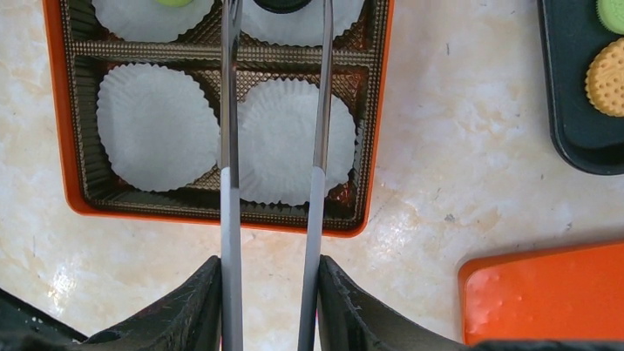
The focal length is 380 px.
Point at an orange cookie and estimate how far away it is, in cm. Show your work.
Position in the image: (620, 71)
Endpoints: (618, 39), (618, 116)
Apparent size = 116 − 39 = 77 px
True size ≈ 4.6 cm
Distance = focal length × true size / apparent size = 380 × 4.6 / 77 = 22.7 cm
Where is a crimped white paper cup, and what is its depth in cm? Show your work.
Position in the image: (145, 21)
Endpoints: (99, 21), (200, 21)
Apparent size = 200 − 99 = 101 px
True size ≈ 7.0 cm
Distance = focal length × true size / apparent size = 380 × 7.0 / 101 = 26.3 cm
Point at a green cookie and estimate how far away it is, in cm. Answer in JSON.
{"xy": [617, 17], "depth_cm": 22.8}
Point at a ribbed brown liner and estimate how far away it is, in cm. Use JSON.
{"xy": [267, 61], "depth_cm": 22.8}
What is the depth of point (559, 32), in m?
0.240
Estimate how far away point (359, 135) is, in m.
0.254
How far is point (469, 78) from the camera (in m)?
0.254
